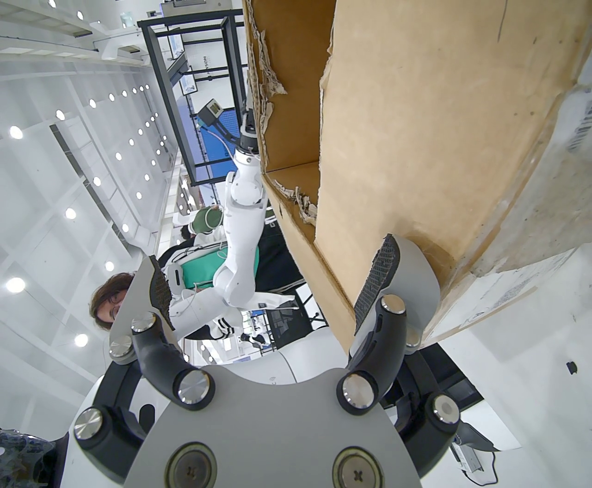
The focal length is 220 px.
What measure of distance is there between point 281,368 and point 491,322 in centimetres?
36.7

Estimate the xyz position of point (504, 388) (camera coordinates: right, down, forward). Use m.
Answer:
(0.236, 0.162, 0.212)

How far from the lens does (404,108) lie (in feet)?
0.346

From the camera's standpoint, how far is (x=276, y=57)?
10.24 inches

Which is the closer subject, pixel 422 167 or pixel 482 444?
pixel 422 167

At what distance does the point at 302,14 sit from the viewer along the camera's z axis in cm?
23.9

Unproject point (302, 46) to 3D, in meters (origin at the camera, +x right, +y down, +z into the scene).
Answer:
(0.020, -0.235, 0.260)

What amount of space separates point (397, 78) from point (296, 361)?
0.483 meters

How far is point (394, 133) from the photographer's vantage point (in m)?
0.104

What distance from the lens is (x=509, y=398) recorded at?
0.683 feet

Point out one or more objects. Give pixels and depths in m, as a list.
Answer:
- cardboard (417,138): 0.105 m

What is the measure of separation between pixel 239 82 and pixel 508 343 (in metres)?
1.347

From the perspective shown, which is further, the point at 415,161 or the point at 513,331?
the point at 513,331

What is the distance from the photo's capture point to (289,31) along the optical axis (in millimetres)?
247

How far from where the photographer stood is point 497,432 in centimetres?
53.4

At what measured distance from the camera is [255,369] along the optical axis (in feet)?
1.507

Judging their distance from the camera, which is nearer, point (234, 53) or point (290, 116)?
point (290, 116)

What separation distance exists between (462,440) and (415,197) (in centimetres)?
102.9
